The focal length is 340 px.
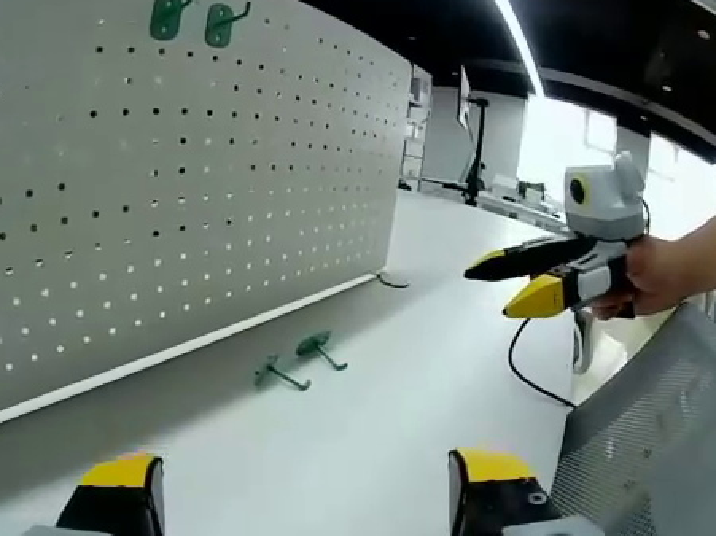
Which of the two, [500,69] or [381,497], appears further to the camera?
[500,69]

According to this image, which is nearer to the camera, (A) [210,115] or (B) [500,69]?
(A) [210,115]

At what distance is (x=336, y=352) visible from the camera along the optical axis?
35.1 cm

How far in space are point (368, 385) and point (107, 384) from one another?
9.81 inches

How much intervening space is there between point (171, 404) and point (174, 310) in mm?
91

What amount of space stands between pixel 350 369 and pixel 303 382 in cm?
5.4

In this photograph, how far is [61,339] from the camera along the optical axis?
0.613 feet

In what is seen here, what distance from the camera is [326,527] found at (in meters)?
0.164

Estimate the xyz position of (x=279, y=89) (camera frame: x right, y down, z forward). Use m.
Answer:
(-0.072, -0.182, 0.300)

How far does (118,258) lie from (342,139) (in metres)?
0.294

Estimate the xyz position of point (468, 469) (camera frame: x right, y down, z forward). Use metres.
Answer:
(0.037, 0.060, 0.086)

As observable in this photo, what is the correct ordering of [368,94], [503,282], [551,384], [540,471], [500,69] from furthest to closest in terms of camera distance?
[500,69], [503,282], [368,94], [551,384], [540,471]

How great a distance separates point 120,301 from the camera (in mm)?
229

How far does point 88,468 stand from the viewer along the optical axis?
0.146 metres

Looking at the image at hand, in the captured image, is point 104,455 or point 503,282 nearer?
point 104,455

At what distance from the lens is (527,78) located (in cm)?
444.2

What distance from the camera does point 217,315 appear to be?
1.066ft

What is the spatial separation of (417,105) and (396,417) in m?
5.075

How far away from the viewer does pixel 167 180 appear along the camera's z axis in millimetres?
238

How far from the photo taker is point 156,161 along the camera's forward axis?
0.737 feet

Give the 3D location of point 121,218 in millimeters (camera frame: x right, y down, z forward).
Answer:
(-180, -43, 213)

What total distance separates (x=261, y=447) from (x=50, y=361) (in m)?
0.193

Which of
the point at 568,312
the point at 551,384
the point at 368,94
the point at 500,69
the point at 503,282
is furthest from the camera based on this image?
the point at 500,69
